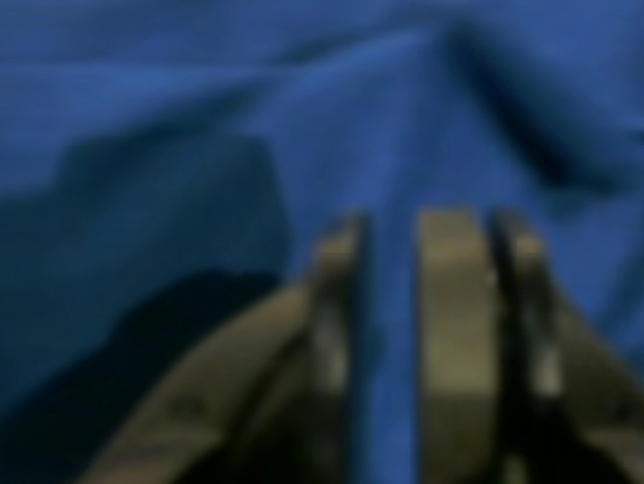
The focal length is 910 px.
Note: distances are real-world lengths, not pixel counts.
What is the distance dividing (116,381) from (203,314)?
0.074ft

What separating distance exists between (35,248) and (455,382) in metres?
0.121

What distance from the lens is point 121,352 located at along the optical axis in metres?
0.194

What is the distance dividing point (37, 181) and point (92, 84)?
0.073 ft

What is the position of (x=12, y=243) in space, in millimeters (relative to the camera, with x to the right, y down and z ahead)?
(-60, 1, 188)

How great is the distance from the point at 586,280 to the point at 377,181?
6.1 centimetres

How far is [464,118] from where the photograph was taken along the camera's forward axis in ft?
0.710

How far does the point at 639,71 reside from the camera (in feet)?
0.766

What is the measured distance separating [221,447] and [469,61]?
6.03 inches

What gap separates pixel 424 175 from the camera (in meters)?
0.213

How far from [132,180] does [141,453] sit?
0.117m

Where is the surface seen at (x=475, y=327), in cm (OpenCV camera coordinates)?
(1.6, 0.9, 9.5)

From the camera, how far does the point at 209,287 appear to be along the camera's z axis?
0.197 metres

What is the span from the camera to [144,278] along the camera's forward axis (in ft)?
0.636

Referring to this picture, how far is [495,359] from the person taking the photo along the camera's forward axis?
0.094 metres

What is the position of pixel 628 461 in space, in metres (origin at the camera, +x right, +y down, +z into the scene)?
(0.026, 0.019, 0.074)

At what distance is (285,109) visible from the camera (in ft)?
0.661

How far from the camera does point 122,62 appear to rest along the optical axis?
0.194m
